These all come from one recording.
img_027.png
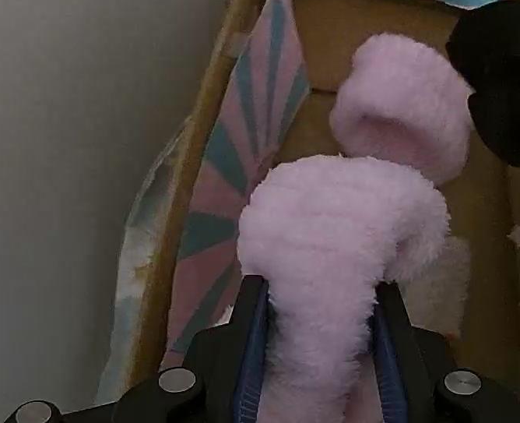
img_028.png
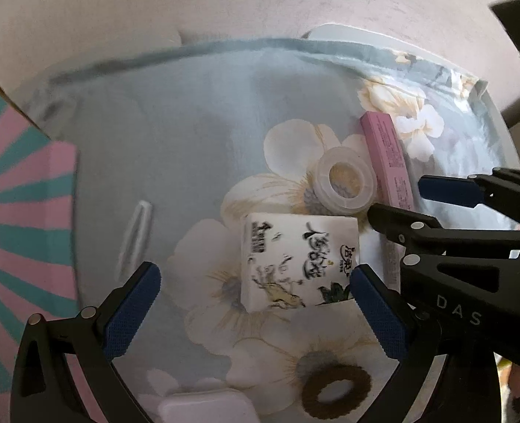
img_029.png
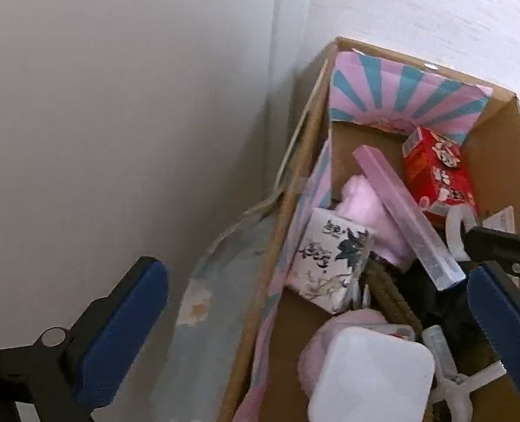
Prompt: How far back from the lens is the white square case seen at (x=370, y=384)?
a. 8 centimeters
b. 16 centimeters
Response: b.

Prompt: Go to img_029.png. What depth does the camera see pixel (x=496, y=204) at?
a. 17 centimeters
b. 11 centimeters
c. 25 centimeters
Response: c.

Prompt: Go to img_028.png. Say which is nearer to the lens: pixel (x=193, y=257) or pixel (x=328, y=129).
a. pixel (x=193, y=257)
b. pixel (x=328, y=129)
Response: a.

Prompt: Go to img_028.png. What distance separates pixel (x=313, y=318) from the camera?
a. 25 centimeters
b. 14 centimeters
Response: b.

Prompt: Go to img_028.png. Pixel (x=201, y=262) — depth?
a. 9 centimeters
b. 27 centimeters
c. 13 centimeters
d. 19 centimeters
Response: c.

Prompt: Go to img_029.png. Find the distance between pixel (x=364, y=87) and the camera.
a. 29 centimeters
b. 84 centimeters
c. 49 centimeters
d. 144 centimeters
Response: a.

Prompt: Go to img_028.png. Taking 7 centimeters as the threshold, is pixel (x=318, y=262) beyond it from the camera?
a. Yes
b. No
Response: a.

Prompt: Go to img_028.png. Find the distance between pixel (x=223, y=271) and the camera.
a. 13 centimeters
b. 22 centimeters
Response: a.

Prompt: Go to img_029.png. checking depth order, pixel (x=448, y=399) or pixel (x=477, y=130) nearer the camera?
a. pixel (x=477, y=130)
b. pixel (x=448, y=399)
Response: b.

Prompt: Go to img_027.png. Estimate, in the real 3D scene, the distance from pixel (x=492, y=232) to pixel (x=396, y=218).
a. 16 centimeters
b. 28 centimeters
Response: a.

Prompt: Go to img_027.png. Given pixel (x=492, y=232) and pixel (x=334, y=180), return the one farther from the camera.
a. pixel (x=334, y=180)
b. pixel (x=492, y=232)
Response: b.

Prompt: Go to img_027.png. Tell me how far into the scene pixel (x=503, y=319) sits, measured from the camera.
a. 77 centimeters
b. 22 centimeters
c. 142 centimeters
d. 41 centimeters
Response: b.

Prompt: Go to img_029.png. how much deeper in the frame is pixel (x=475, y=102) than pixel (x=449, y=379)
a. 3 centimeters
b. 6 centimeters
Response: b.

